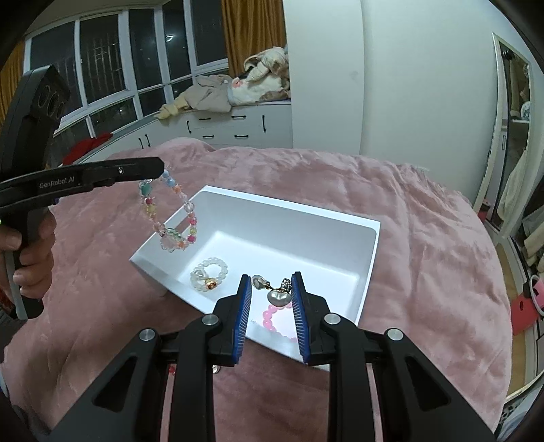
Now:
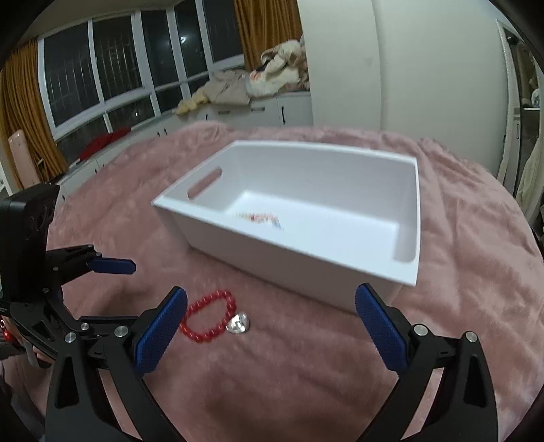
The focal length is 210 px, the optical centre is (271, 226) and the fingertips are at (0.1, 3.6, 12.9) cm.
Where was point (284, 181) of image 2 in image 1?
[252, 229]
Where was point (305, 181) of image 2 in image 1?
[271, 232]
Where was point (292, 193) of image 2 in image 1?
[260, 241]
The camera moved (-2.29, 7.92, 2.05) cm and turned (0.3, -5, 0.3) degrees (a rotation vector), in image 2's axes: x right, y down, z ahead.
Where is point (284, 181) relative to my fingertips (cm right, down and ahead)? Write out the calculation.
Same point in image 1: (252, 229)
Lens distortion: small
Corrected for the turn = (252, 229) rotated by (-0.3, 5, -0.3) degrees = (270, 230)
Disparity in y = 230 - 181 = 49 px
Pixels from centre = 230 - 226 = 4 px
Depth = (focal length * move down - pixels from centre * move ahead) / disparity = (210 * 7.92 - 4 * 2.05) / 49 = (1663.2 - 8.2) / 49 = 1655 / 49 = 33.8 cm
Right of the camera ≈ 2.1 cm
Down from the camera ≈ -7.4 cm
From the fingertips = (right, down, depth) - fingertips = (2.1, -7.4, 33.8) - (0.1, 3.6, 12.9) = (2.0, -11.0, 20.9) cm
Between the fingers? no
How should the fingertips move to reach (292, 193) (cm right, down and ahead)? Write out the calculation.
Same point in image 1: (260, 241)
Lens distortion: small
Corrected for the turn = (260, 241) rotated by (-0.3, 5, -0.3) degrees = (278, 242)
Disparity in y = 242 - 193 = 49 px
Pixels from centre = 242 - 226 = 16 px
Depth = (focal length * move down - pixels from centre * move ahead) / disparity = (210 * 7.92 - 16 * 2.05) / 49 = (1663.2 - 32.8) / 49 = 1630.4 / 49 = 33.3 cm
Right of the camera = (x - centre x) * depth / focal length = (292 - 271) * 33.3 / 210 = 3.3 cm
Down from the camera = (y - centre y) * depth / focal length = (193 - 226) * 33.3 / 210 = -5.2 cm
From the fingertips = (right, down, depth) - fingertips = (3.3, -5.2, 33.3) - (0.1, 3.6, 12.9) = (3.2, -8.8, 20.4) cm
Between the fingers? no
